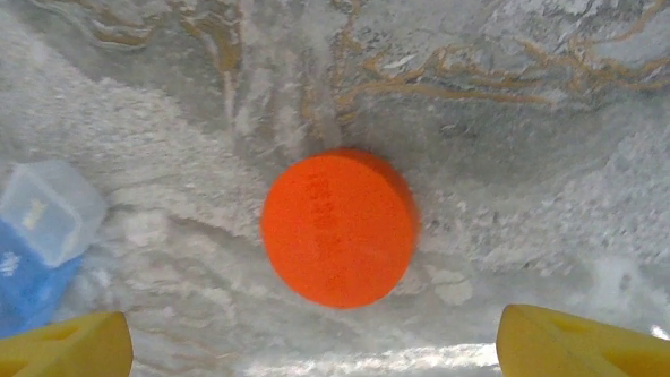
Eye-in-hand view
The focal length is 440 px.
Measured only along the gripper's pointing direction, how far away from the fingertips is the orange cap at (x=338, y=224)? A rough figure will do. 5 cm
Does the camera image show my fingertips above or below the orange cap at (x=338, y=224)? below
